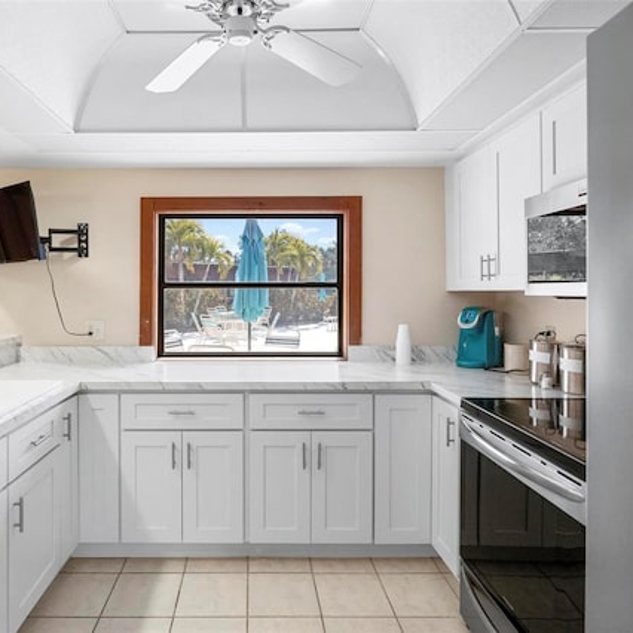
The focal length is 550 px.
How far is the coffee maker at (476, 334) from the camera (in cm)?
310.4
